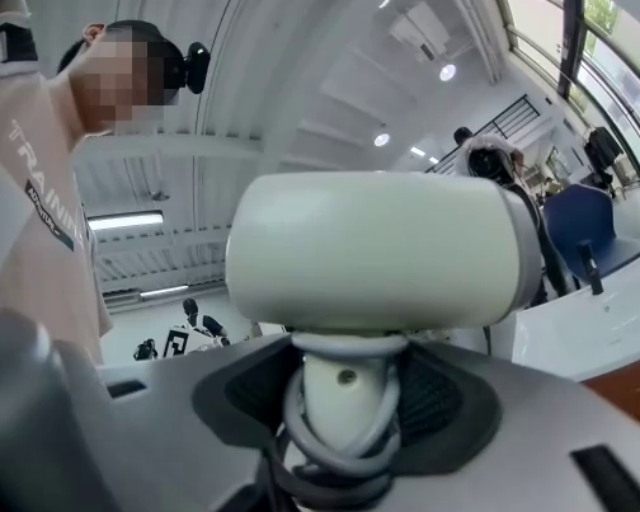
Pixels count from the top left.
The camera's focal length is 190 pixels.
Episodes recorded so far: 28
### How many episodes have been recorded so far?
28 episodes have been recorded so far.

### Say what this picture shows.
A wide-angle view from a robot-mounted camera shows a pale rounded cylinder up close, with a person on the left and a bright indoor room behind.

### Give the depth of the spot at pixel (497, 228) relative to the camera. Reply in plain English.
Relative to the camera, the spot at pixel (497, 228) sits at a depth of 0.051 metres.

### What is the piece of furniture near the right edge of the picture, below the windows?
A blue chair

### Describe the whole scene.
A pale, rounded cylindrical part on a short neck fills the middle of the view, with a grey surface and a looped cable below it. A person in a light pinkish shirt with a blurred face stands at the left, and another person is in the background on the right. The room has a white ceiling with beams and lights, and large windows at the upper right.

